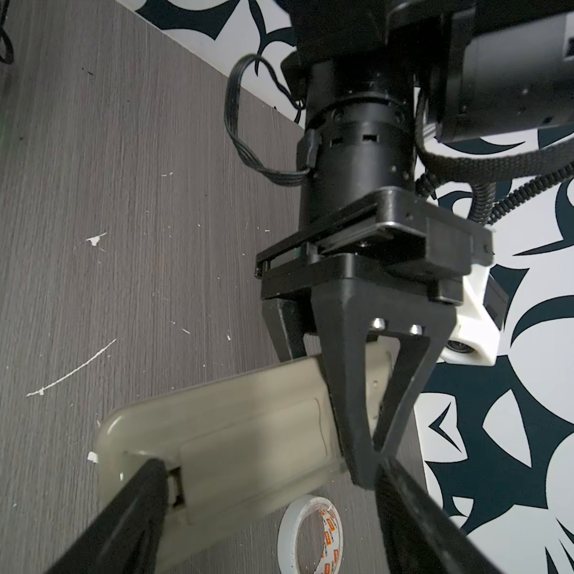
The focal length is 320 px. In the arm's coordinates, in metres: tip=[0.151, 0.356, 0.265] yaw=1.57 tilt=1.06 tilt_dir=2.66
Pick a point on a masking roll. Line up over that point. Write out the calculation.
Masking roll: pixel (331, 519)
Where the gripper would land: (235, 471)
Error right in the image ≈ 0.306 m
Error up in the image ≈ -0.079 m
Image right, in the arm's axes = (cos(yaw), sin(yaw)) = (cos(1.57), sin(1.57)) = (0.001, 1.000)
Image up, in the arm's axes = (-sin(yaw), cos(yaw)) = (-1.000, 0.001)
Move = error right × image right + error up × image up = 0.306 × (0.001, 1.000) + (-0.079) × (-1.000, 0.001) = (0.079, 0.306) m
Target = tip + move = (0.151, 0.356) + (0.079, 0.306) = (0.230, 0.662) m
Length of the move = √(0.079² + 0.306²) = 0.316 m
Lined up before the move (within 0.02 m)? 0.316 ≥ 0.02, so no
